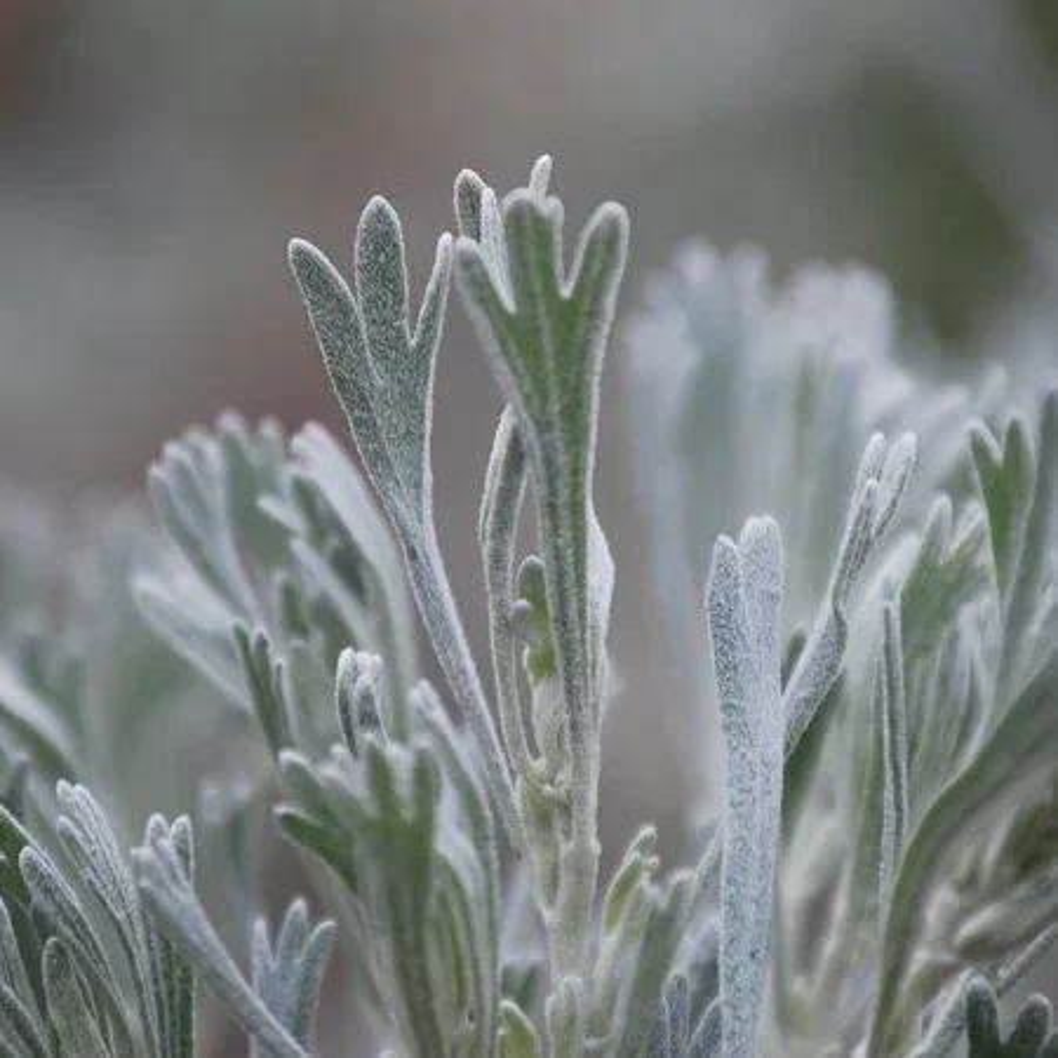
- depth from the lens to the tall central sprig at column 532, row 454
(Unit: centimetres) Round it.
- About 14 cm.
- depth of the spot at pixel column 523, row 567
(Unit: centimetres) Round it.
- About 14 cm.
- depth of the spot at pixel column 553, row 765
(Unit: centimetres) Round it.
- About 14 cm.
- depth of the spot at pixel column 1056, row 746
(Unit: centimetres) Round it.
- About 14 cm.
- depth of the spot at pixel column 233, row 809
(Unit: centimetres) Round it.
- About 17 cm.
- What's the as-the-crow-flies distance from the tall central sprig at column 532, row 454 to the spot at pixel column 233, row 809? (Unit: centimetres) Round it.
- The distance is about 5 cm.
